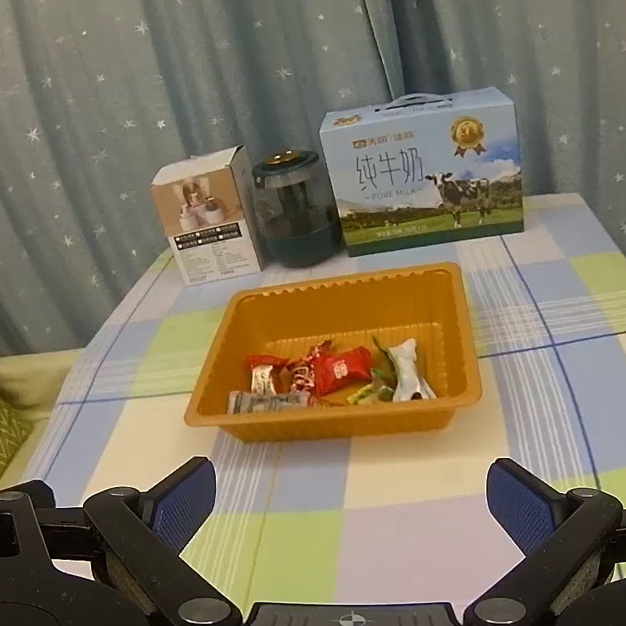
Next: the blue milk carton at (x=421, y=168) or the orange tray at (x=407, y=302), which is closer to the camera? the orange tray
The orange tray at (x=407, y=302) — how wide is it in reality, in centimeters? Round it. 27 cm
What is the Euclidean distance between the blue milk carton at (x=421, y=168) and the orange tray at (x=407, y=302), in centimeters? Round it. 23 cm
